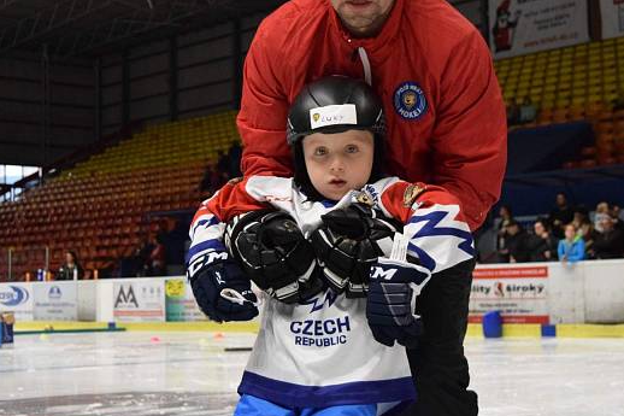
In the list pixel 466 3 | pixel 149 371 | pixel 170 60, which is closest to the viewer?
pixel 149 371

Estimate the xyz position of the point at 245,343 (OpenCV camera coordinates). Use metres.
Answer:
(-0.99, 1.99, 15.50)

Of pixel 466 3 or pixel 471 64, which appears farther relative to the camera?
pixel 466 3

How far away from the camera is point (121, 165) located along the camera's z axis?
3610 centimetres

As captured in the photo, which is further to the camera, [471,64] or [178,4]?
[178,4]

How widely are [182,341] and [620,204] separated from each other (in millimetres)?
10565

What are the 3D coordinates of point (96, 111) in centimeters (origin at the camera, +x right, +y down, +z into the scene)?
(-858, -384, 4147)

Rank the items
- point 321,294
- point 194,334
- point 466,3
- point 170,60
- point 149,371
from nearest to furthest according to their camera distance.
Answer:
point 321,294, point 149,371, point 194,334, point 466,3, point 170,60

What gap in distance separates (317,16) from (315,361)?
0.92 metres

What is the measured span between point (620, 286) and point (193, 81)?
25218mm

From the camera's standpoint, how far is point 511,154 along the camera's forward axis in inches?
893

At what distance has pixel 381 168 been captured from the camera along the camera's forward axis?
9.04ft

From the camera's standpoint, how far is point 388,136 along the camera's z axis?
111 inches

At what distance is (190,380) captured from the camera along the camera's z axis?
897cm

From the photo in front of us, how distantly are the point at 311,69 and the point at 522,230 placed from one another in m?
14.0

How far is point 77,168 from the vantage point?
3817cm

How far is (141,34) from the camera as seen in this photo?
38.5 metres

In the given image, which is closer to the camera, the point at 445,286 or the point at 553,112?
the point at 445,286

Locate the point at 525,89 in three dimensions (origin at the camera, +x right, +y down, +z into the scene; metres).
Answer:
(5.15, -2.85, 25.51)

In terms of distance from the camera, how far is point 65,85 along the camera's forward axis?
4062 centimetres

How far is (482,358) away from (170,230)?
17746 mm

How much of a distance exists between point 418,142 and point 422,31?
0.96 feet

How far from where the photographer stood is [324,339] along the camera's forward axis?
256 centimetres
